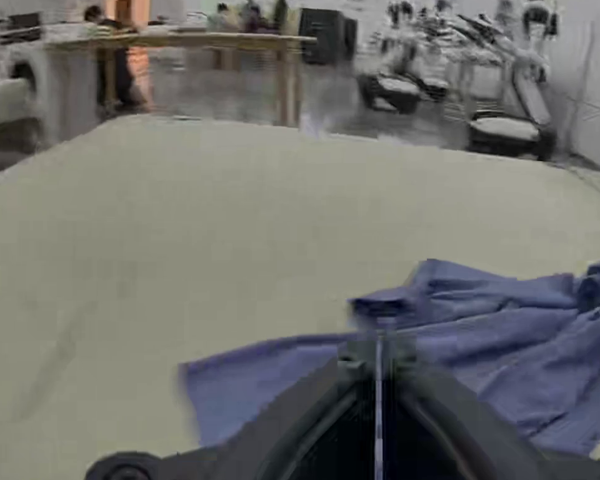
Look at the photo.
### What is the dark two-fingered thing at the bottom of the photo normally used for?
It is a gripper, normally used for grasping and picking things up.

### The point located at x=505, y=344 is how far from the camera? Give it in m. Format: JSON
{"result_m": 0.31}

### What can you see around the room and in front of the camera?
There is a crumpled piece of fabric on a pale surface, a dark gripper, a wooden-topped table, some people and some machines in the background.

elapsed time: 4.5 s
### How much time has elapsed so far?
4.5 seconds have elapsed.

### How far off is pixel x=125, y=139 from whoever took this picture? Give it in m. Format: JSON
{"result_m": 0.95}

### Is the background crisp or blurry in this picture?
Rather blurry and smeared

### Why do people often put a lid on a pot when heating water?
A lid keeps heat in, so the water boils sooner.

